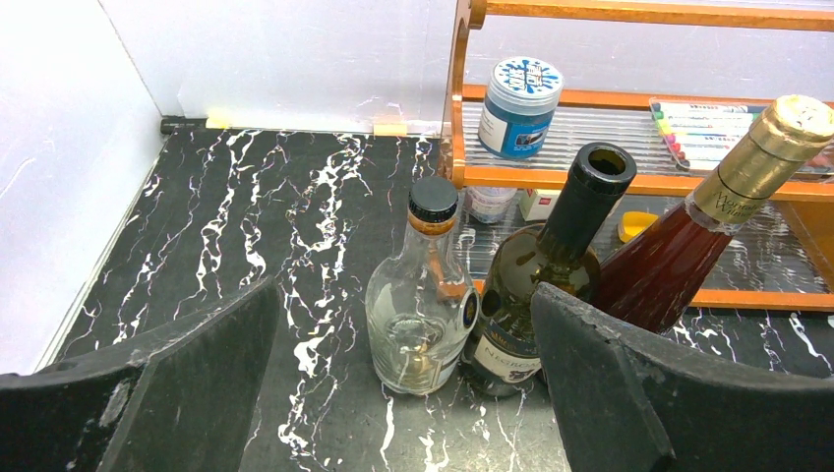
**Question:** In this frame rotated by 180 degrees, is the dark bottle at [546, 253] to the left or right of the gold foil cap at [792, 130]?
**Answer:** right

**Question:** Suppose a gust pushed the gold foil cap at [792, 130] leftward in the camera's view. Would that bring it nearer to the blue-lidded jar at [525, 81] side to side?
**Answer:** yes

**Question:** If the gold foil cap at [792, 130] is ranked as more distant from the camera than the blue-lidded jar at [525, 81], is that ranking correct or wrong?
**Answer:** wrong

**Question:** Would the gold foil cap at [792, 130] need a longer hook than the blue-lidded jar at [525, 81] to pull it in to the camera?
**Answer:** no

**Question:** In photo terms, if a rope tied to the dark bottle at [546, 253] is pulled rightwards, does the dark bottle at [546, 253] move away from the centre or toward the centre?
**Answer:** away from the centre

